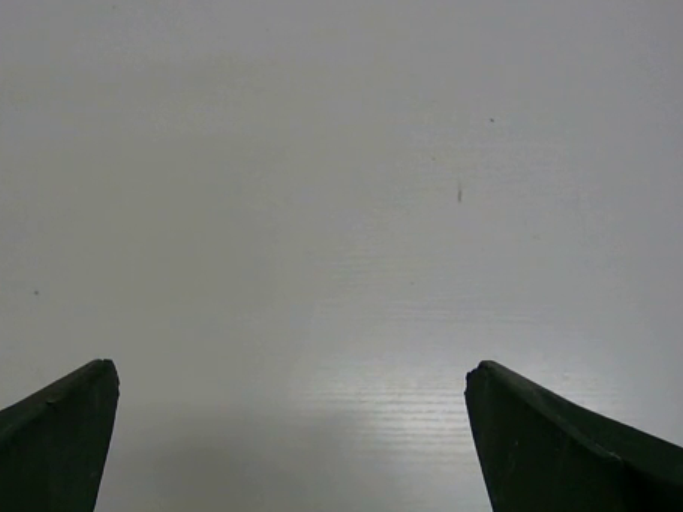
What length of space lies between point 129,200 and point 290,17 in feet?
0.612

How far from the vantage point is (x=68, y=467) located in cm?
11.1

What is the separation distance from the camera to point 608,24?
0.458 metres

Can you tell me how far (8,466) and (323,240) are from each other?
1.062ft

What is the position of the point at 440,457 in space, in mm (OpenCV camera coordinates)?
(61, 125, 365)

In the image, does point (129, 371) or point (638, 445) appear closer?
point (638, 445)

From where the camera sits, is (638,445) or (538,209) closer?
(638,445)

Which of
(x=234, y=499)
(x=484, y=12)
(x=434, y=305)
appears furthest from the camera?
(x=484, y=12)

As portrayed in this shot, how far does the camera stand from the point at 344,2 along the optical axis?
1.520 ft

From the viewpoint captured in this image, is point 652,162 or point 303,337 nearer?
point 303,337

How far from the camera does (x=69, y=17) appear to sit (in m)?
0.459

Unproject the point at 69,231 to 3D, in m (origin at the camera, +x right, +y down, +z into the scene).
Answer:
(-0.192, -0.017, 0.406)

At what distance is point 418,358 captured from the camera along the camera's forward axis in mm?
383

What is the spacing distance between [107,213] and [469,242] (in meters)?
0.252

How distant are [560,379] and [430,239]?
122 millimetres

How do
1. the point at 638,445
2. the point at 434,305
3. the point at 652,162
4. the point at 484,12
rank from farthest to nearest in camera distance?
the point at 484,12 > the point at 652,162 > the point at 434,305 > the point at 638,445

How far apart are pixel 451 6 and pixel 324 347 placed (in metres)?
0.276

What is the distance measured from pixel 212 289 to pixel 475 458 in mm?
201

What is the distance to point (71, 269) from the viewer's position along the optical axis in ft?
1.305

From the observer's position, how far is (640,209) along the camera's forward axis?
415 mm

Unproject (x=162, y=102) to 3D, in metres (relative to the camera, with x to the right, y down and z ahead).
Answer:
(-0.133, -0.114, 0.436)

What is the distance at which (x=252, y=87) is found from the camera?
441 mm

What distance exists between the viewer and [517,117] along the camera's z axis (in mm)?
435
